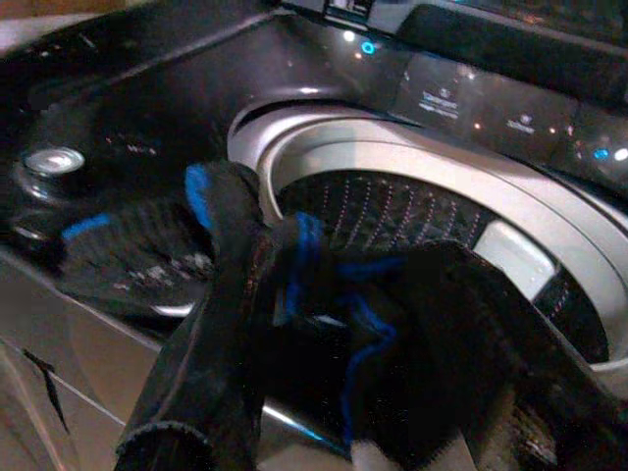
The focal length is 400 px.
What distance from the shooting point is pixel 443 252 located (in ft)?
0.275

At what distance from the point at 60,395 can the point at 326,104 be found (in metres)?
0.383

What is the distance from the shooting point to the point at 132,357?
0.138 metres

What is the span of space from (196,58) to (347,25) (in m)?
0.178

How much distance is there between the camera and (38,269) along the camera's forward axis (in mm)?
148

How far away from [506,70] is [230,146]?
27.6 centimetres

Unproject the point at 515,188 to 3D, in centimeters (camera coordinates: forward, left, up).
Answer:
(47.7, -24.3, 4.9)

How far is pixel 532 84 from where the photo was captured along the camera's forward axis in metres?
0.385

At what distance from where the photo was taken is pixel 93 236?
132 millimetres

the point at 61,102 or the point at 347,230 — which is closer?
the point at 61,102

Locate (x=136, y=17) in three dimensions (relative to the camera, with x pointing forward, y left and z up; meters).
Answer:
(0.267, 0.120, 0.144)

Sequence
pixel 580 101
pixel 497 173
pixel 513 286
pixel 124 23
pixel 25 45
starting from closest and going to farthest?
pixel 513 286 < pixel 25 45 < pixel 124 23 < pixel 580 101 < pixel 497 173

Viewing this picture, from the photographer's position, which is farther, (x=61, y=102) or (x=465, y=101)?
(x=465, y=101)

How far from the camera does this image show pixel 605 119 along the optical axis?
1.232 feet

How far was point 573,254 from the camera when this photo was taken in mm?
466

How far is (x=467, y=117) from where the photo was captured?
429 millimetres

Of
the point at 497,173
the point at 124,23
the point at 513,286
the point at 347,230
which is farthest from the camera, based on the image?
the point at 347,230

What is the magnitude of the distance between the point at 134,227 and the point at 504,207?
0.479m

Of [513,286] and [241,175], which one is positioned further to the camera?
[241,175]

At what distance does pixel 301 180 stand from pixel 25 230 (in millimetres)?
370

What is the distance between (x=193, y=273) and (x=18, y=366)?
144mm

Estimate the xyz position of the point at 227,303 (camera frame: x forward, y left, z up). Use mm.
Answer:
(66, 15, -12)

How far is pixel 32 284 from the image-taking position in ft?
0.490
